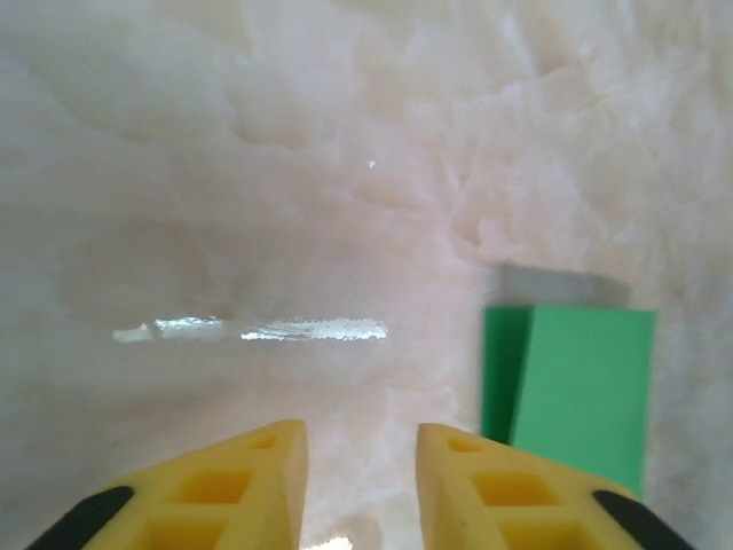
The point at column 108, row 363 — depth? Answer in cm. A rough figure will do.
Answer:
Around 9 cm
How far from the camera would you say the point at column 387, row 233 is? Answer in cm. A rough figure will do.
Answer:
Around 13 cm
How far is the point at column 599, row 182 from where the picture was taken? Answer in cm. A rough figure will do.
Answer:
Around 19 cm
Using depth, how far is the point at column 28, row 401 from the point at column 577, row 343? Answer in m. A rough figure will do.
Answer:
Around 0.16 m
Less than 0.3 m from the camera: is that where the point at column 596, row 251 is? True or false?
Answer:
True
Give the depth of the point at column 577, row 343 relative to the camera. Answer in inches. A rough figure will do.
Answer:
Around 6 in
